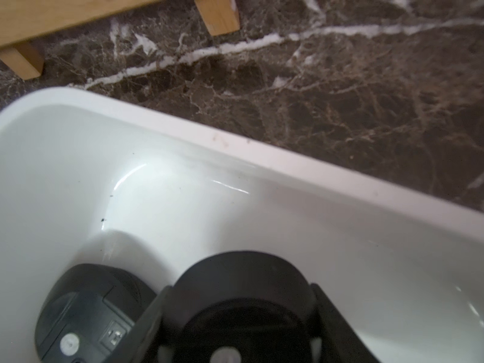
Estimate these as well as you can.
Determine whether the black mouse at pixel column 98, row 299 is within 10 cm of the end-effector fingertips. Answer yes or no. Yes
